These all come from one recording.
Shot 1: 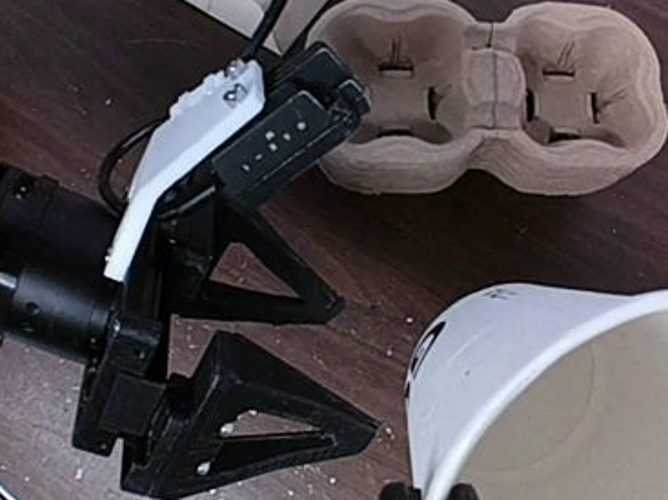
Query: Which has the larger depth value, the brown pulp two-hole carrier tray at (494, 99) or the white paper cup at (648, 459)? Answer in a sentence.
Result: Out of the brown pulp two-hole carrier tray at (494, 99) and the white paper cup at (648, 459), the one further from the camera is the brown pulp two-hole carrier tray.
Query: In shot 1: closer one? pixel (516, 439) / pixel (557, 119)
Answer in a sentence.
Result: When pixel (516, 439) and pixel (557, 119) are compared by distance to the camera, the closer is pixel (516, 439).
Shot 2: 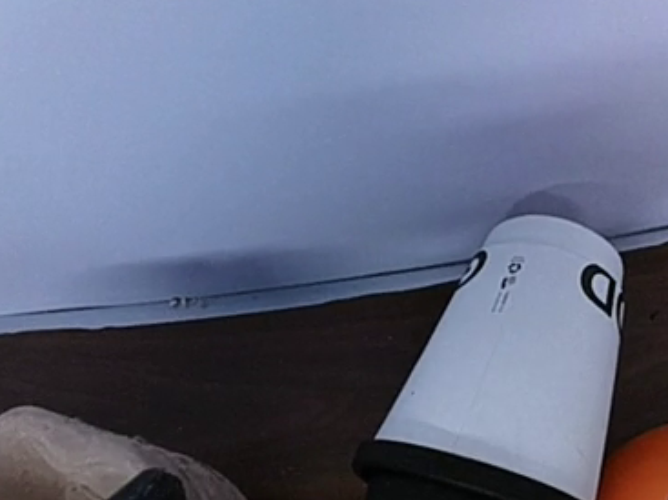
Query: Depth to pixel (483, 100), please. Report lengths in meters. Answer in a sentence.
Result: Seen from the camera, pixel (483, 100) lies at a depth of 0.20 m.
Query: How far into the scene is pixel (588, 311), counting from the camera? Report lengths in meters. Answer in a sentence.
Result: The range from the camera to pixel (588, 311) is 0.20 m.
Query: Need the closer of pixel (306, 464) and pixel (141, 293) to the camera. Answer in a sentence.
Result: Between pixel (306, 464) and pixel (141, 293), the one that comes first in depth is pixel (306, 464).
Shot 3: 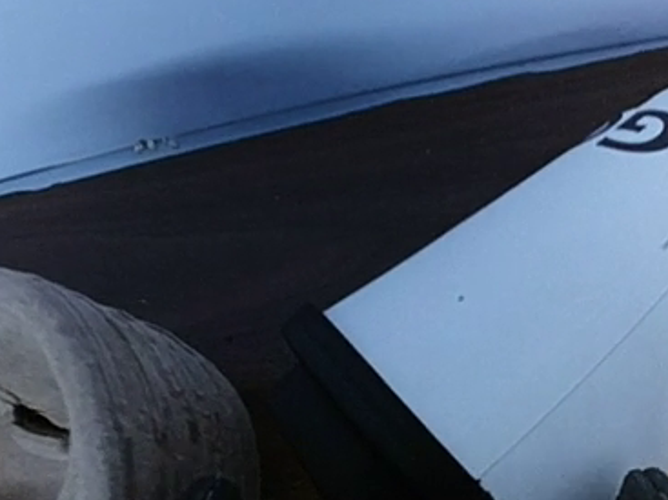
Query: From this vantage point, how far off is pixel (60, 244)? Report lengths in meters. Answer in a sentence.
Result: The depth of pixel (60, 244) is 0.25 m.
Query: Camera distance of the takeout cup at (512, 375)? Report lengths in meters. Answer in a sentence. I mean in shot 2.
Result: The range from the camera to the takeout cup at (512, 375) is 0.19 m.
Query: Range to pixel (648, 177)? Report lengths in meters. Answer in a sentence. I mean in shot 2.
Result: Pixel (648, 177) has a depth from the camera of 0.24 m.
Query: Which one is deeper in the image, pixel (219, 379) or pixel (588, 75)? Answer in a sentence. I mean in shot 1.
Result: As for pixel (588, 75) and pixel (219, 379), the farther away is pixel (588, 75).
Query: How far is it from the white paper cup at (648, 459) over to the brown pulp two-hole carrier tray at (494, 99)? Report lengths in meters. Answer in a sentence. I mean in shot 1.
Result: The white paper cup at (648, 459) and the brown pulp two-hole carrier tray at (494, 99) are 0.23 m apart.
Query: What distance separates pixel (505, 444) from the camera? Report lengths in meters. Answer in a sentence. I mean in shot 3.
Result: The estimated depth of pixel (505, 444) from the camera is 0.09 m.
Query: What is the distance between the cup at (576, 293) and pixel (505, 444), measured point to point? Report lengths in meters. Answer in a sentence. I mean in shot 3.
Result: distance from the cup at (576, 293) to pixel (505, 444) is roughly 0.03 m
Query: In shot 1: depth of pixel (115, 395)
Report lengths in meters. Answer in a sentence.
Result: Pixel (115, 395) lies at roughly 0.18 m from the camera.
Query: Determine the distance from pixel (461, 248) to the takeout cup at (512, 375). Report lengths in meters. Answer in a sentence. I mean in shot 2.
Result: As the crow flies, pixel (461, 248) to the takeout cup at (512, 375) is 0.11 m.
